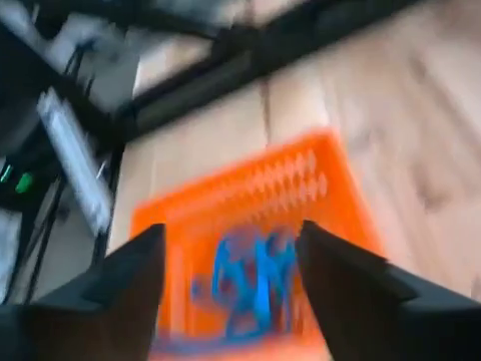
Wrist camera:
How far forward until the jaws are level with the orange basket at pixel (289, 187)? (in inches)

4.3in.

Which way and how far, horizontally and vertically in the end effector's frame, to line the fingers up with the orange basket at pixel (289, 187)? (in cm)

4.6cm to the right, 2.5cm down.

